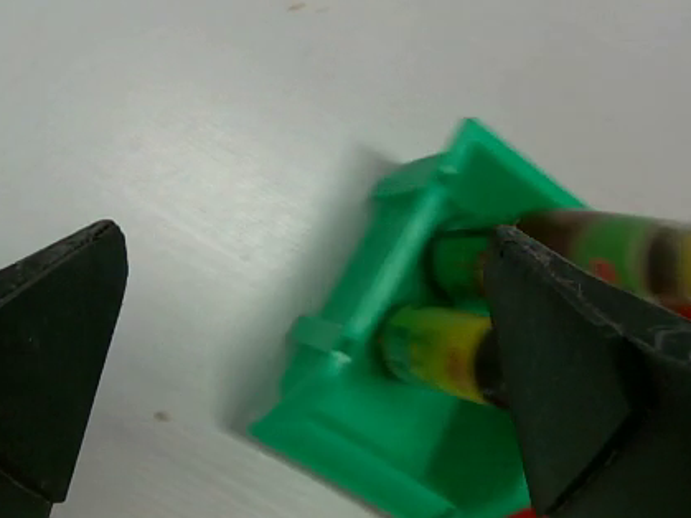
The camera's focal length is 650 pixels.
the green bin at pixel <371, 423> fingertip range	25.1 cm
